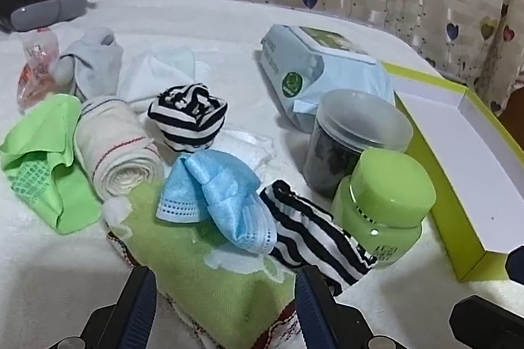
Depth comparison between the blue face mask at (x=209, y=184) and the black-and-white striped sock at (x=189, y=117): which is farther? The black-and-white striped sock.
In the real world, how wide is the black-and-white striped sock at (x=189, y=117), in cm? ~4.6 centimeters.
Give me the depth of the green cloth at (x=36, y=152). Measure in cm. ~20.8 centimeters.
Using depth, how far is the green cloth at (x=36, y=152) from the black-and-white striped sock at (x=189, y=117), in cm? ~9.9 centimeters.
